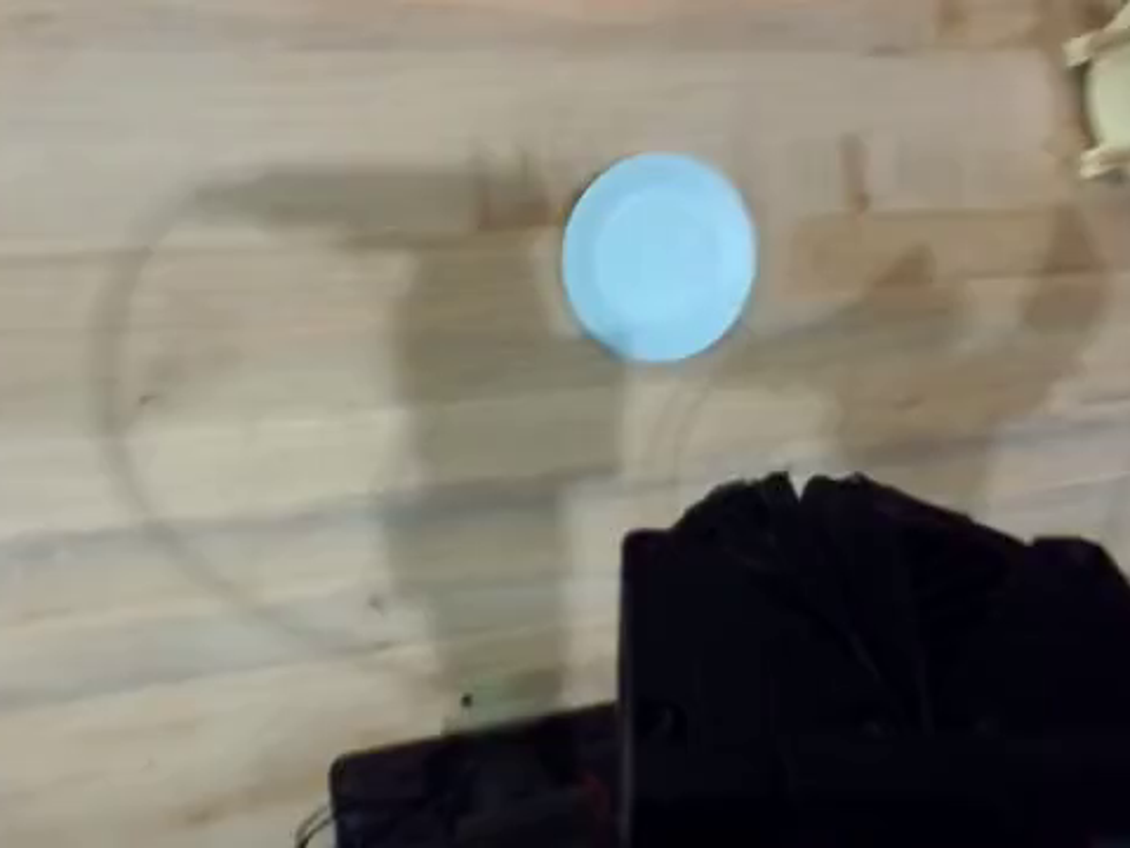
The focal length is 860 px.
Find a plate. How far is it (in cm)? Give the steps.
Position in the image: (660, 239)
Endpoints: (657, 154), (657, 361)
Span in the image = 361 - 154 = 207 px
Actual span ≈ 11.6 cm
Depth = focal length · actual span / span in the image = 860 · 11.6 / 207 = 48.2 cm
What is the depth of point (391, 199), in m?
0.453
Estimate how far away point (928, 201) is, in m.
0.533
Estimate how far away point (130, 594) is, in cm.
45.3
